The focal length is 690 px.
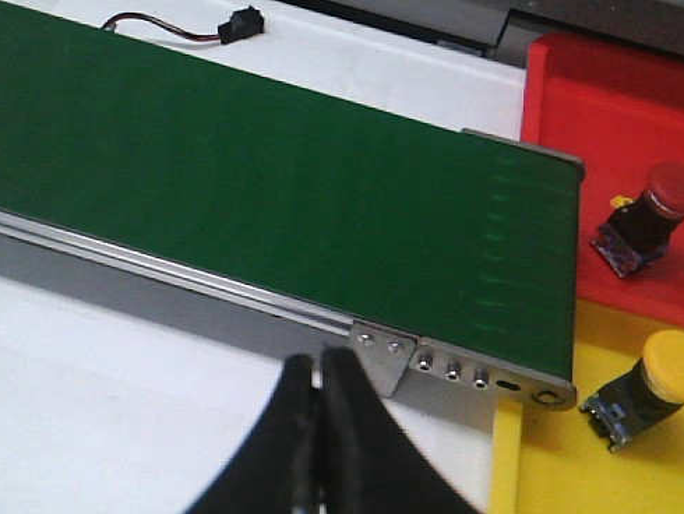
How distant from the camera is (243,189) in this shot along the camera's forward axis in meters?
0.379

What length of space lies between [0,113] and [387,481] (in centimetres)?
37.9

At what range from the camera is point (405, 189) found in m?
0.397

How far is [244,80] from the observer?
425 millimetres

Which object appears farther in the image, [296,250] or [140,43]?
[140,43]

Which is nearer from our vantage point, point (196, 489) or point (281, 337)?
point (196, 489)

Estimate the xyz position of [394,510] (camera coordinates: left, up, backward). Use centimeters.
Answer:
(-0.5, -2.5, -7.1)

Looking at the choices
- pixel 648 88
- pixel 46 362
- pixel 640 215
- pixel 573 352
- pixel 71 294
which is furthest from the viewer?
pixel 648 88

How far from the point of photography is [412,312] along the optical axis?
351 mm

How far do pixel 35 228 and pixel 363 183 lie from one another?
178 mm

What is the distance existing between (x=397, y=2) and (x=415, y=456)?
1.774ft

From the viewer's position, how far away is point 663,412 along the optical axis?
36.5 centimetres

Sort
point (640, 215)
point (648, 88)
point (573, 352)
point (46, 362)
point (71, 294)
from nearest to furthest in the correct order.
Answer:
1. point (573, 352)
2. point (46, 362)
3. point (71, 294)
4. point (640, 215)
5. point (648, 88)

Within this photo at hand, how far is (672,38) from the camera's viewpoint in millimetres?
517

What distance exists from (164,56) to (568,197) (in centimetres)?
26.3

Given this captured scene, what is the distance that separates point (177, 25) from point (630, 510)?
1.514 feet

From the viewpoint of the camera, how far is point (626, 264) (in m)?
0.458

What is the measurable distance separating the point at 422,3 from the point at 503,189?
231 mm

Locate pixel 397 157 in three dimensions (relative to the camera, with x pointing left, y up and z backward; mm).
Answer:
(-33, 60, -409)

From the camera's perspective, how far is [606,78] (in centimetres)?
56.3

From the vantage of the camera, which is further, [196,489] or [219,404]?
[219,404]

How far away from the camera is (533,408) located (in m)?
0.406

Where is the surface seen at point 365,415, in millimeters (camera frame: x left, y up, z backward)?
(-3, -20, -91)
